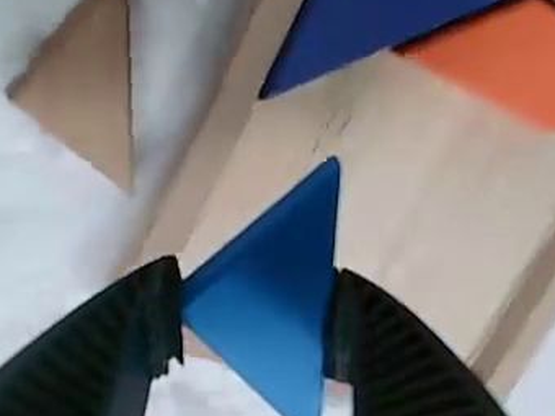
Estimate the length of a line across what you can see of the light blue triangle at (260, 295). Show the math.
Real size ≈ 2.5 cm
Endpoints: (183, 290), (331, 301)
Apparent size = √((331 - 183)² + (301 - 290)²) = 148 px
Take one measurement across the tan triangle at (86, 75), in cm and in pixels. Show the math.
Real size ≈ 2.3 cm
Endpoints: (16, 77), (129, 74)
Apparent size = √((129 - 16)² + (77 - 74)²) = 113 px
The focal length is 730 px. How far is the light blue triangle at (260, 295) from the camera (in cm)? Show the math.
Depth = focal length · real size / apparent size = 730 · 2.5 / 148 = 12.3 cm
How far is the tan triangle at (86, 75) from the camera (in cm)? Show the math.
Depth = focal length · real size / apparent size = 730 · 2.3 / 113 = 14.9 cm
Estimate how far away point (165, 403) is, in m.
0.198
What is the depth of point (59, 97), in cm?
15.3
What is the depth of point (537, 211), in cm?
21.4
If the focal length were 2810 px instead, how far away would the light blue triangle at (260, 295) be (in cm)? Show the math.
Depth = focal length · real size / apparent size = 2810 · 2.5 / 148 = 47.5 cm
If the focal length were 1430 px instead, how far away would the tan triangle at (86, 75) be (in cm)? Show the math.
Depth = focal length · real size / apparent size = 1430 · 2.3 / 113 = 29.1 cm
